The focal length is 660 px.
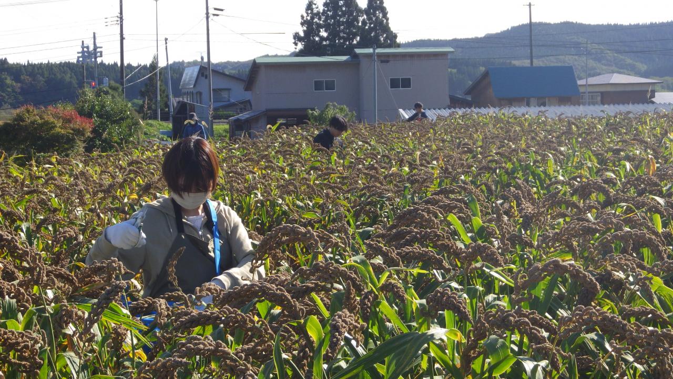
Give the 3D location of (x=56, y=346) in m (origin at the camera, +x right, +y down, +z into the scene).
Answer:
(-0.94, 0.53, 2.21)

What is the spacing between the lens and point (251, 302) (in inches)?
79.8

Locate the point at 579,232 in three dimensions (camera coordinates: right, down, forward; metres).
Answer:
(1.01, 0.18, 2.74)

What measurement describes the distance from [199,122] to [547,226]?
8.30 meters

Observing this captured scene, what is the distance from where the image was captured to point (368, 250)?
2.72 meters

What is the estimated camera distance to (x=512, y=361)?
179cm

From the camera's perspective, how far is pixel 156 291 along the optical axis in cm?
313

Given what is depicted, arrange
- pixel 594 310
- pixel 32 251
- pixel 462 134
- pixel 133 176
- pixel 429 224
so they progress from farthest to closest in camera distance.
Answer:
pixel 462 134
pixel 133 176
pixel 429 224
pixel 32 251
pixel 594 310

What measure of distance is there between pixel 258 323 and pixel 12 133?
48.6 ft

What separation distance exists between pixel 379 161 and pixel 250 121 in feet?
137

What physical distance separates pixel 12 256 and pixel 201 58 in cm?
6556

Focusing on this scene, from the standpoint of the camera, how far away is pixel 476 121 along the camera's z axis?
39.0ft

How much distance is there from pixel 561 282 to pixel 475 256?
758 mm

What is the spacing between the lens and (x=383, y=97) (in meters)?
45.9

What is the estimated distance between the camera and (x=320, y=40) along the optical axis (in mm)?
71875

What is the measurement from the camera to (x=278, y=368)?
163cm

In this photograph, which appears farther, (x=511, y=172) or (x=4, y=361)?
(x=511, y=172)

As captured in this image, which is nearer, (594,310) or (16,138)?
(594,310)

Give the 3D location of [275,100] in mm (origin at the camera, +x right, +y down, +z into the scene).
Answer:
(-4317, -6280, 46531)

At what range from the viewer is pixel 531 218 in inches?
124

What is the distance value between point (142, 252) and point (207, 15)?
38.1 metres

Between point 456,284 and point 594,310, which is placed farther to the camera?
point 456,284

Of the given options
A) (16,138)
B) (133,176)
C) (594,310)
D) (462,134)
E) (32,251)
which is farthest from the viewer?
(16,138)
